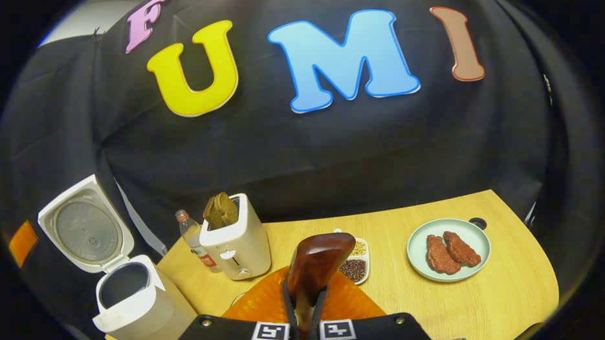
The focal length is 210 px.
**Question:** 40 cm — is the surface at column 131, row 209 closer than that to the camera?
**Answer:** no

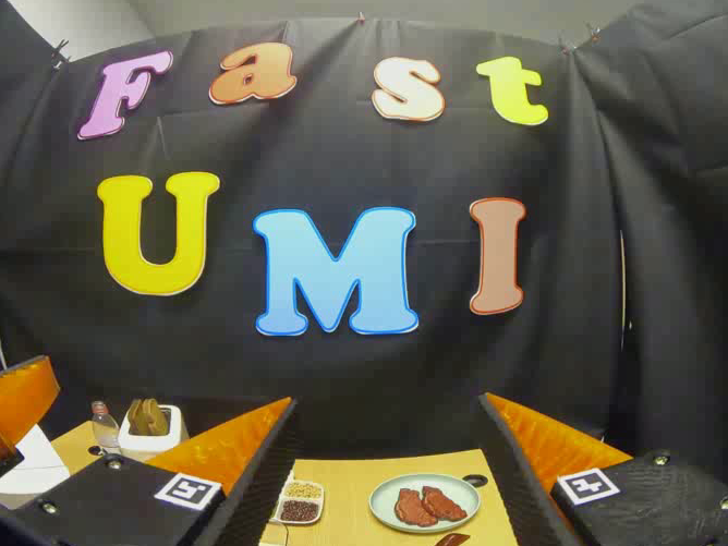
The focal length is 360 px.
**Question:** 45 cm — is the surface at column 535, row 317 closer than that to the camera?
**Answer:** no

